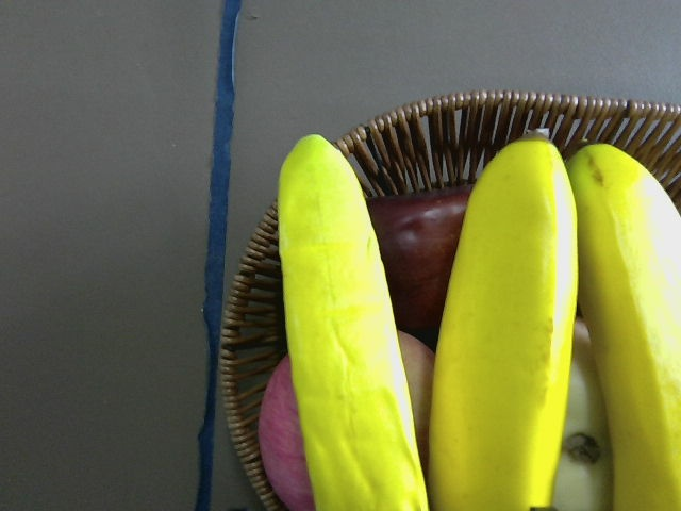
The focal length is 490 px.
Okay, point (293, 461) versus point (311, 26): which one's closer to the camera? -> Point (293, 461)
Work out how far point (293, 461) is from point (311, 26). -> Around 21 centimetres
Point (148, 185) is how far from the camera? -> Around 26 centimetres
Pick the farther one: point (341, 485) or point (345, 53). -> Point (345, 53)
